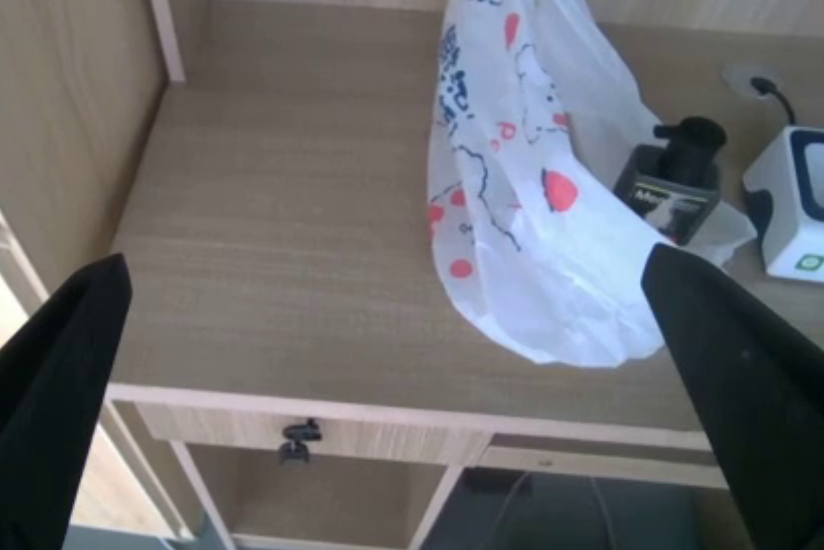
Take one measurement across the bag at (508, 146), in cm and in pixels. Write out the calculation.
Actual size ≈ 16.5 cm
Edge pixels: (430, 146), (635, 146)
Size in the image = 635 − 430 = 205 px
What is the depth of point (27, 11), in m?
0.395
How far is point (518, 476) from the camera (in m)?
1.089
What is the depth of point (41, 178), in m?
0.436
